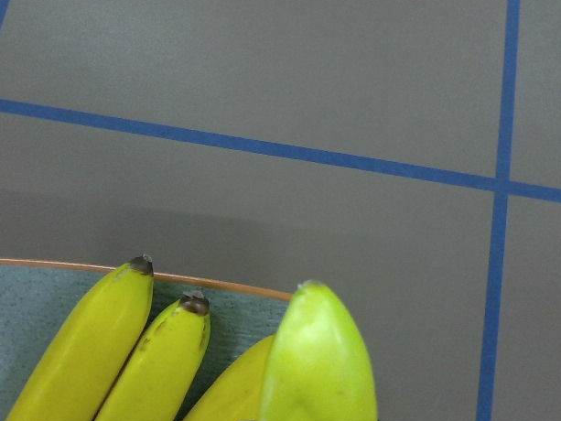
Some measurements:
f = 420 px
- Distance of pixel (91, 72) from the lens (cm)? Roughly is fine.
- 33 cm or so.
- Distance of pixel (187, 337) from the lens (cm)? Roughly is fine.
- 21 cm or so.
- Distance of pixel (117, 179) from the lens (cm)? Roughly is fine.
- 31 cm or so.
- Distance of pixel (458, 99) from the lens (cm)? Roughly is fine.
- 33 cm or so.
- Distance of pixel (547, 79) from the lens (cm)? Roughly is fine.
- 33 cm or so.
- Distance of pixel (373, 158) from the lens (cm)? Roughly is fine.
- 32 cm or so.
